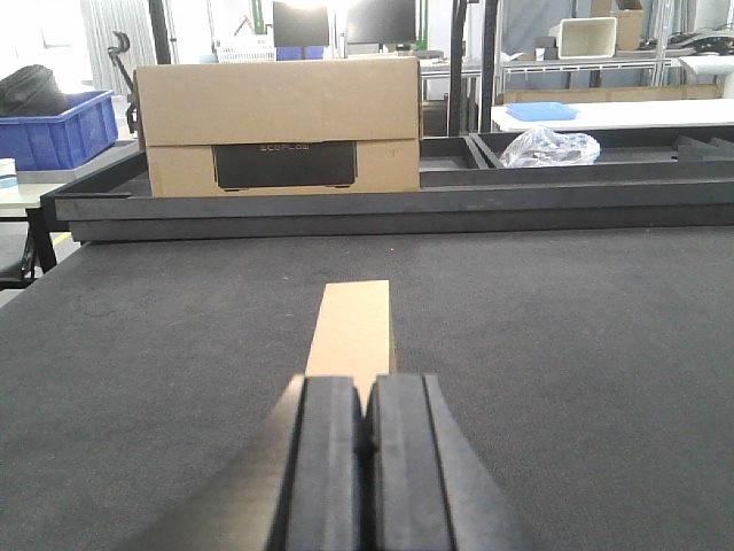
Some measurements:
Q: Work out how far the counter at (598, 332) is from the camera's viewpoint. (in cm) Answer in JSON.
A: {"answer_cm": 67.0}
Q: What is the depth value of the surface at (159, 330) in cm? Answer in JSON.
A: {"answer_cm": 70.5}
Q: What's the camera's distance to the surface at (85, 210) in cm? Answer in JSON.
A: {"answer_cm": 95.7}
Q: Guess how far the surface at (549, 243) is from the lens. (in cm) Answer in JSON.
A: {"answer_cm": 92.2}
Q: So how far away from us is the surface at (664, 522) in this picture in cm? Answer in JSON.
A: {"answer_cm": 42.0}
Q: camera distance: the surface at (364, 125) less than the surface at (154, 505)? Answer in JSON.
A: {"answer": false}
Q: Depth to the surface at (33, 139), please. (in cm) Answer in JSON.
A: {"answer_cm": 150.7}
